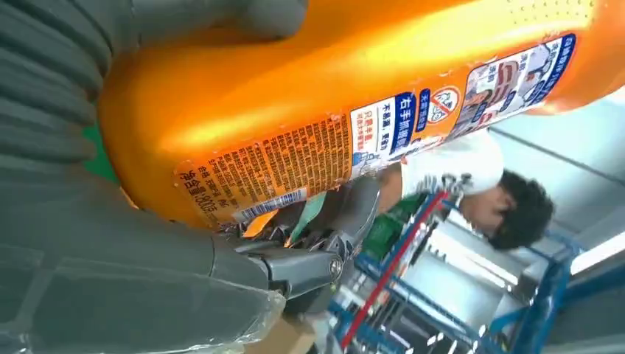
The camera sees the point at (x=374, y=261) at a depth of 2.65 metres.
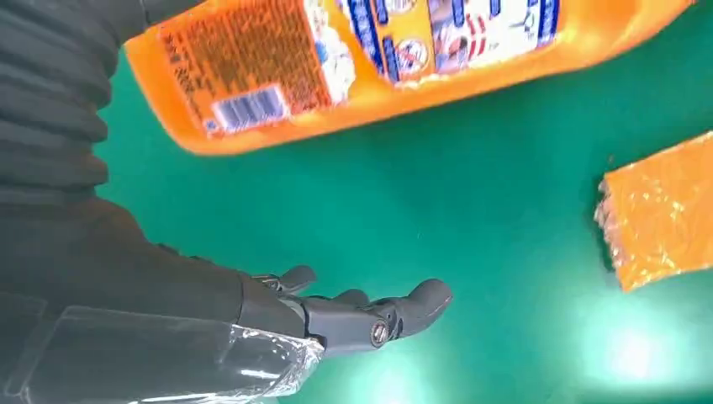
The camera sees the point at (x=439, y=333) at a depth of 0.36 metres.
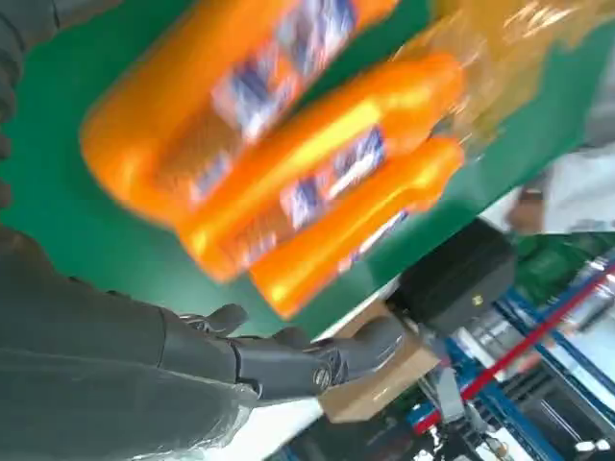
The camera sees the point at (x=512, y=215) at a depth of 0.84 metres.
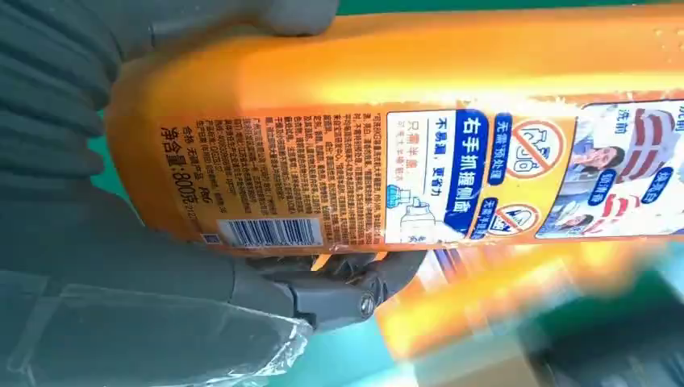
The camera sees the point at (x=586, y=349) at a depth of 0.55 metres.
